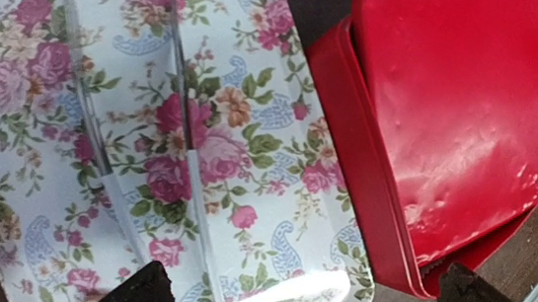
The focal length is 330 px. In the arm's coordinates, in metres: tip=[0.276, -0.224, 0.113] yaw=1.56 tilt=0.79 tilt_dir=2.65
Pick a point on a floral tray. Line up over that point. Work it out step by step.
Floral tray: pixel (292, 266)
Spot straight below the gripper: (233, 243)
Gap right in the image ≈ 0.038 m
Gap up in the image ≈ -0.017 m
Image right, in the arm's axes = (cos(yaw), sin(yaw)) = (cos(1.56), sin(1.56)) = (0.011, 1.000)
Image up, in the arm's axes = (-sin(yaw), cos(yaw)) = (-1.000, 0.011)
Move = gap right × image right + gap up × image up = 0.038 × (0.011, 1.000) + (-0.017) × (-1.000, 0.011) = (0.017, 0.038) m
Target = tip + move = (0.276, -0.224) + (0.017, 0.038) = (0.293, -0.186) m
Length of the move = √(0.017² + 0.038²) = 0.042 m
Already lined up (within 0.02 m)? 0.042 ≥ 0.02, so no
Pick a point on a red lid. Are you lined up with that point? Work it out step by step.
Red lid: pixel (457, 49)
Spot straight below the gripper: (233, 243)
Gap right in the image ≈ 0.111 m
Gap up in the image ≈ 0.112 m
Image right, in the arm's axes = (cos(yaw), sin(yaw)) = (cos(1.56), sin(1.56)) = (0.011, 1.000)
Image up, in the arm's axes = (-sin(yaw), cos(yaw)) = (-1.000, 0.011)
Move = gap right × image right + gap up × image up = 0.111 × (0.011, 1.000) + 0.112 × (-1.000, 0.011) = (-0.111, 0.112) m
Target = tip + move = (0.276, -0.224) + (-0.111, 0.112) = (0.165, -0.112) m
Length of the move = √((-0.111)² + 0.112²) = 0.158 m
Lined up (within 0.02 m)? 0.158 ≥ 0.02, so no
